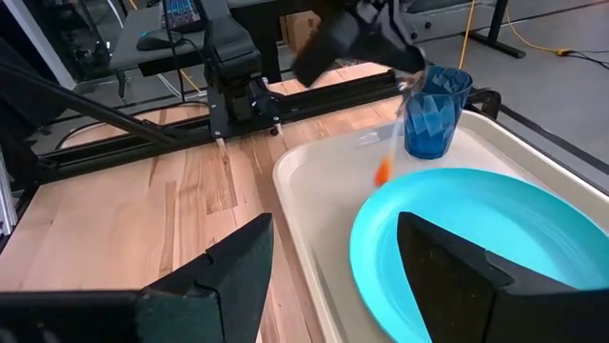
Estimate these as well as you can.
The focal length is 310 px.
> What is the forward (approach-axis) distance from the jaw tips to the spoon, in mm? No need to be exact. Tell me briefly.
366 mm or so.
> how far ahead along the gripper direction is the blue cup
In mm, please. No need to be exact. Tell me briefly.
292 mm in the pointing direction.
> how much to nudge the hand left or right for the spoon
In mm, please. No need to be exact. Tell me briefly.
111 mm to the right, approximately.
